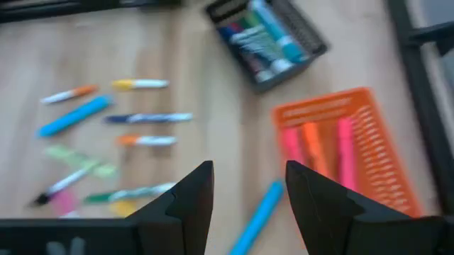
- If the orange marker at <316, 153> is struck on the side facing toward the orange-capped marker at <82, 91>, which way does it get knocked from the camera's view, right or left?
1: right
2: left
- 1: right
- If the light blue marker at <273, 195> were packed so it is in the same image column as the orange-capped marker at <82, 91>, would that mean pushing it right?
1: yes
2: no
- 2: no
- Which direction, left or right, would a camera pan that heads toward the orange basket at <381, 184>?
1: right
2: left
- 1: right
